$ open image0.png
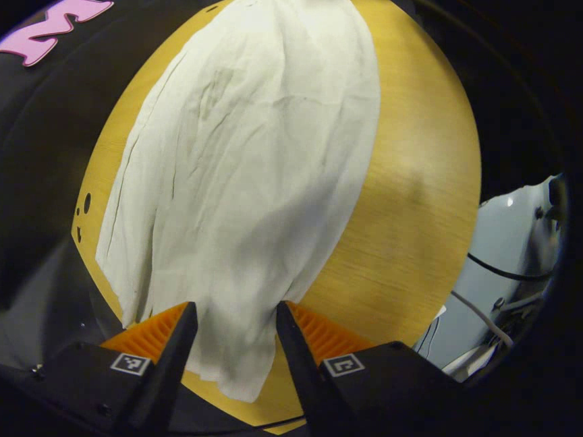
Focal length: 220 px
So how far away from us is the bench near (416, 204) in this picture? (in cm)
~13.8 cm
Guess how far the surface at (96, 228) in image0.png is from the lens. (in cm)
~30.1 cm
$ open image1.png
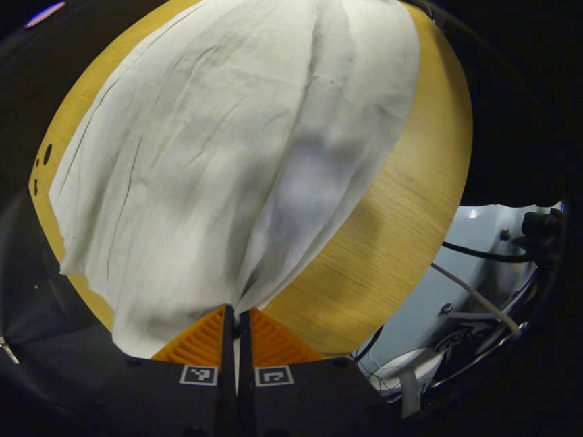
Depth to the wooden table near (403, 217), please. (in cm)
~14.4 cm
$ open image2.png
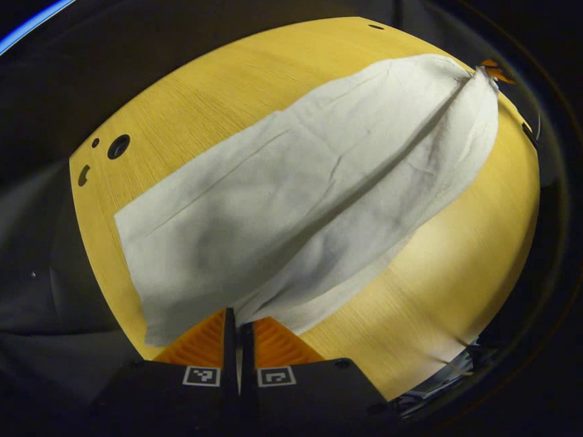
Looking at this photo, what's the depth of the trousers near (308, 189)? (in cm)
~21.3 cm
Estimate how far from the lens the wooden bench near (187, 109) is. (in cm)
~26.4 cm
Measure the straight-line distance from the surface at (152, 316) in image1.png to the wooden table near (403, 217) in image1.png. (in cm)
~22.7 cm
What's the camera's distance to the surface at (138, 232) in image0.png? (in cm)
~22.0 cm
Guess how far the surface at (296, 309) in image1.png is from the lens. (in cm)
~15.3 cm
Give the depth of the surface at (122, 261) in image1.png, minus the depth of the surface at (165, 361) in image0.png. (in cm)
9.6 cm
